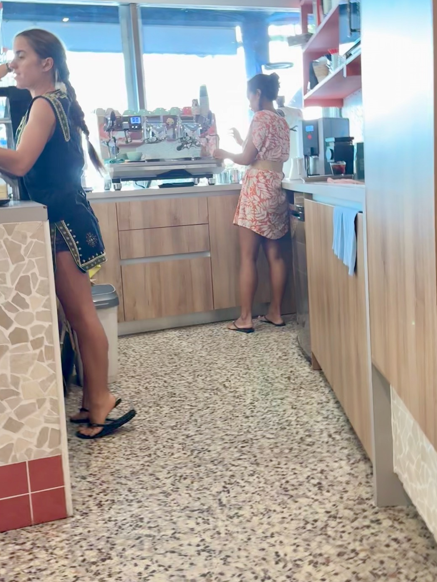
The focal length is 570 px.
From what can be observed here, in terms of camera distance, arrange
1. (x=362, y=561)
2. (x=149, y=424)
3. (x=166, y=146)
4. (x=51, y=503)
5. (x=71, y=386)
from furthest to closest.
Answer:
(x=166, y=146) > (x=71, y=386) > (x=149, y=424) > (x=51, y=503) > (x=362, y=561)

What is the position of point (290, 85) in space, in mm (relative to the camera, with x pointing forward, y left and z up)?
(4147, -533, 1528)

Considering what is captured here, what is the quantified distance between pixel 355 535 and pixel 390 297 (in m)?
0.61

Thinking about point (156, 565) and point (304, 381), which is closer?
point (156, 565)

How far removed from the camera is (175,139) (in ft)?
11.5

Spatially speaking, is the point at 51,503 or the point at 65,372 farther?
the point at 65,372

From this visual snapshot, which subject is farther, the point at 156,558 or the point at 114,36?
the point at 114,36

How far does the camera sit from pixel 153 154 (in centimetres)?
348

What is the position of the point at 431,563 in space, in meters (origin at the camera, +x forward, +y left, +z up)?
(1.34, -0.48, -0.61)

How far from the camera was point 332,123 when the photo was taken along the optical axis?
286 cm

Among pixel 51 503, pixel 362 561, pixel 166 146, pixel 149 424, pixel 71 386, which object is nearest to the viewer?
pixel 362 561

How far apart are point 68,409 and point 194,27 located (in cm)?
297

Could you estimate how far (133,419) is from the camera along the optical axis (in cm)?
224

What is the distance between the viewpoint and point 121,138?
136 inches

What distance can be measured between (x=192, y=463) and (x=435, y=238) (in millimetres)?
1201

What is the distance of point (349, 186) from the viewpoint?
169 cm

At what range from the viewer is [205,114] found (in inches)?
140

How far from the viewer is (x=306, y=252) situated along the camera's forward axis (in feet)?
8.08

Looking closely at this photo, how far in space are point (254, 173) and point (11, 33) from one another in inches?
75.6

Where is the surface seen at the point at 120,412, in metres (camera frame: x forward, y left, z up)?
(2.29, 0.38, -0.47)

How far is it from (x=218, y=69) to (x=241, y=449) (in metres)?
3.07

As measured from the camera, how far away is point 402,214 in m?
1.14

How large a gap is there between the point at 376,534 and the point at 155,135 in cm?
268
